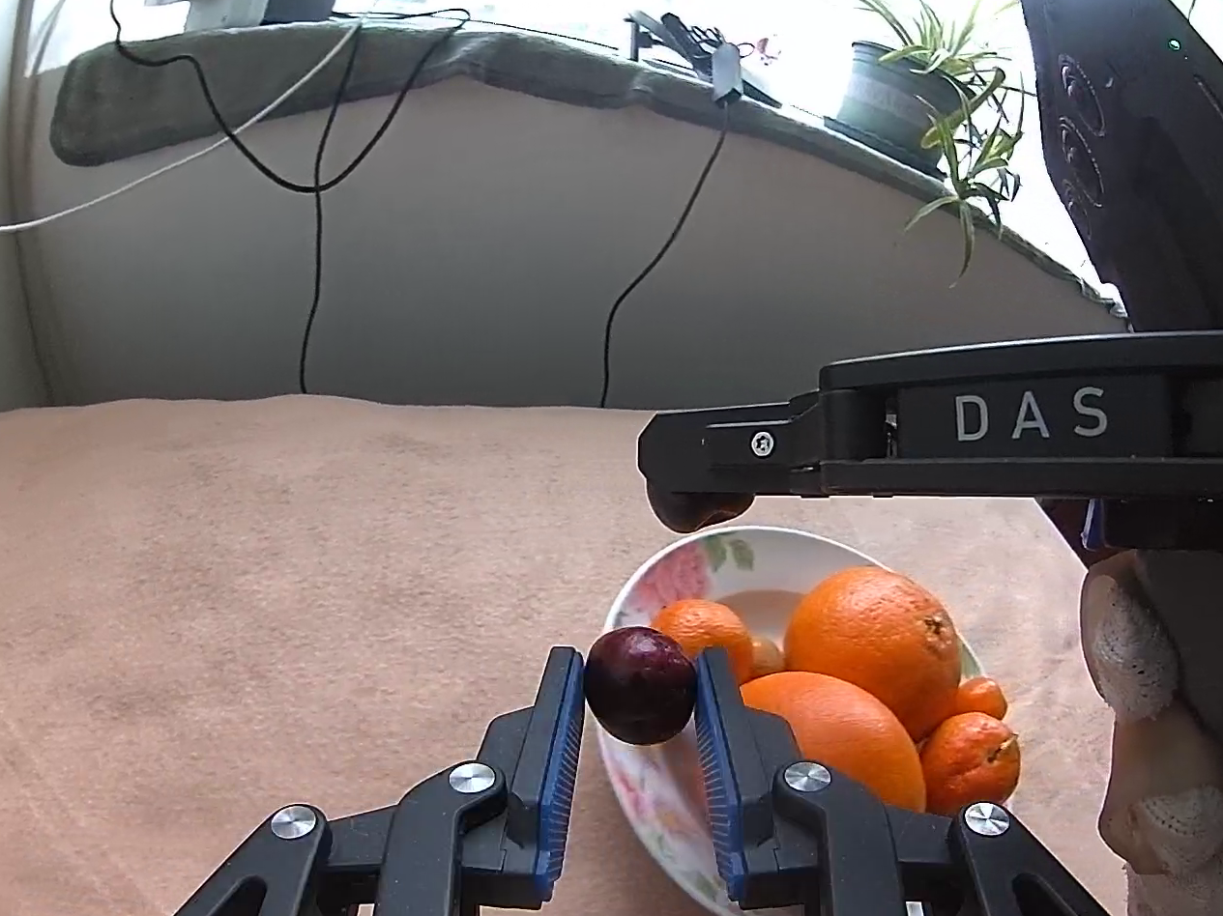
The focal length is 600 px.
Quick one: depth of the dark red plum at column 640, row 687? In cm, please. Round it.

11 centimeters

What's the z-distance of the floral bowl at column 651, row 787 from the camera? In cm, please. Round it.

17 centimeters

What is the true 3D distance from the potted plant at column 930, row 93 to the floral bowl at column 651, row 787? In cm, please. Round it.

57 centimeters

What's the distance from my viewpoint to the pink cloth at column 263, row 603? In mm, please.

193 millimeters

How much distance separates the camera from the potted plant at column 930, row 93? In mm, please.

384 millimeters

